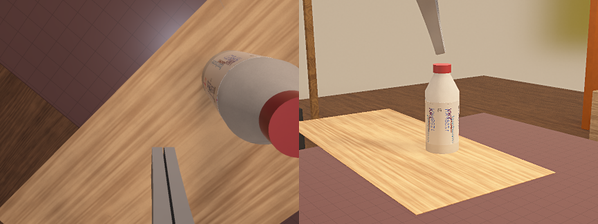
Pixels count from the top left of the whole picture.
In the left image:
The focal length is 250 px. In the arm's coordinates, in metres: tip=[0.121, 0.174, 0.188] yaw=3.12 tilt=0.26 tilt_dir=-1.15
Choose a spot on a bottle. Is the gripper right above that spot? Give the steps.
Bottle: at (268, 103)
Spot straight below the gripper: (166, 89)
Error right in the picture ≈ 0.052 m
Error up in the picture ≈ 0.023 m (as if seen from straight overhead; perspective puts the point's pixel below the landing spot)
Picture right, in the arm's axes = (cos(yaw), sin(yaw)) = (cos(3.12), sin(3.12)) = (-1.000, 0.022)
Picture up, in the arm's axes = (-sin(yaw), cos(yaw)) = (-0.022, -1.000)
Move = error right * picture right + error up * picture up = 0.052 * (-1.000, 0.022) + 0.023 * (-0.022, -1.000) = (-0.053, -0.022) m
Goal = tip + move = (0.121, 0.174) + (-0.053, -0.022) = (0.068, 0.152) m
Distance to move = sqrt((-0.053)^2 + (-0.022)^2) = 0.057 m
Lined up (within 0.02 m)? 0.057 >= 0.02, so no
